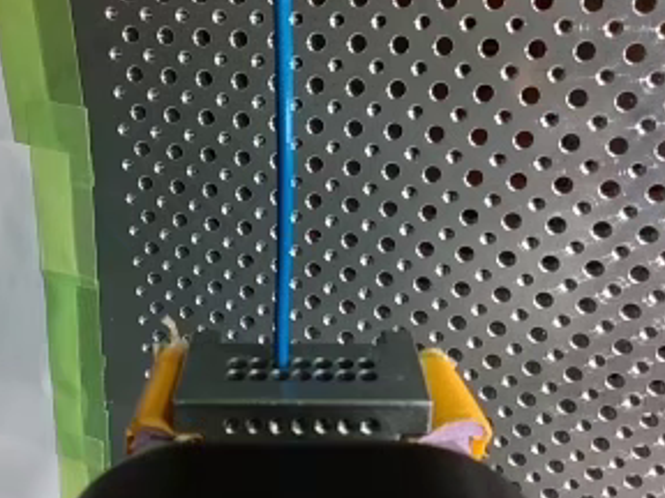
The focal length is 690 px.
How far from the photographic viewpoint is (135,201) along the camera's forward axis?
398mm

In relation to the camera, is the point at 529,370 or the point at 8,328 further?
the point at 8,328

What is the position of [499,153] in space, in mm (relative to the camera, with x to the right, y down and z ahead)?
(79, -45, 336)

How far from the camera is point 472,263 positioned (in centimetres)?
36.0

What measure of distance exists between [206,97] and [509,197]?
161mm

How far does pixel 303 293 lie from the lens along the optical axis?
0.392m

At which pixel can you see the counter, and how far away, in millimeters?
(548, 261), 357 millimeters

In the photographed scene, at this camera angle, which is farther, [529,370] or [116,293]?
[116,293]

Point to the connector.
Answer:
[303,388]

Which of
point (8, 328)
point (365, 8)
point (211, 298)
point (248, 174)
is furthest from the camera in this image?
point (8, 328)

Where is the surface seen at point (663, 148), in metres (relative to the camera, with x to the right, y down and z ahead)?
(0.146, -0.044, 0.321)

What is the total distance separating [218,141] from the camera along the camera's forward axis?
370 millimetres

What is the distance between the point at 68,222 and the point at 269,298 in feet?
0.436

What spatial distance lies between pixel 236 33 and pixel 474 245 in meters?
0.160

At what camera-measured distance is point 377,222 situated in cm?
36.5

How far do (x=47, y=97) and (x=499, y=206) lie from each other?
25.4 centimetres

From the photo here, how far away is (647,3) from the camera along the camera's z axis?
0.300 metres

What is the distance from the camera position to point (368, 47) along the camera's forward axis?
1.093 ft

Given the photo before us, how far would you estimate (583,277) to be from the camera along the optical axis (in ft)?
1.145
